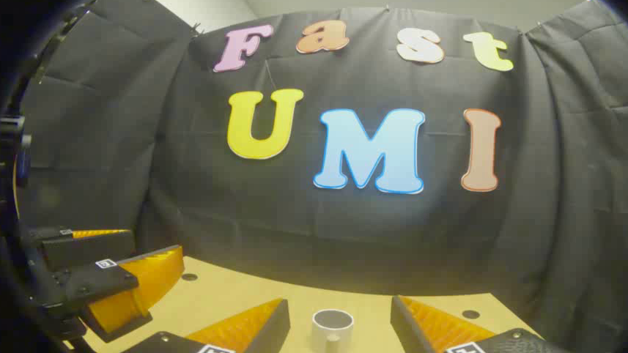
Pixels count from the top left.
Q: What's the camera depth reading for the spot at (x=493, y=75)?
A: About 61.7 cm.
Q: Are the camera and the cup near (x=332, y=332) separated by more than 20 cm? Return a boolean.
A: True
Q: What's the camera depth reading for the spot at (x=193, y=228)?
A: 88.1 cm.
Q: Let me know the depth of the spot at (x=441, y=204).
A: It's about 63.9 cm away.
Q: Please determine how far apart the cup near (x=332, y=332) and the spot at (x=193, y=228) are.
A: It's about 77.9 cm.
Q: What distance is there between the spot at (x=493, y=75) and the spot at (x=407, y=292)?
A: About 95.7 cm apart.
